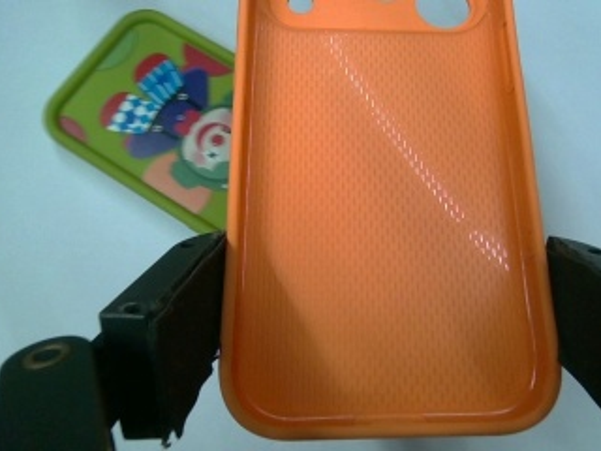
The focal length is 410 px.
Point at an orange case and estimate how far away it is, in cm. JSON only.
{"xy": [389, 337], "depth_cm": 8.5}
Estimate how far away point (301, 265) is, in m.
0.09
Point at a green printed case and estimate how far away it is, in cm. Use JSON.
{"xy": [138, 113], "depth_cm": 17.7}
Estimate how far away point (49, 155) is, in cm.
18.4
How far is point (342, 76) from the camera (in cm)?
9.9
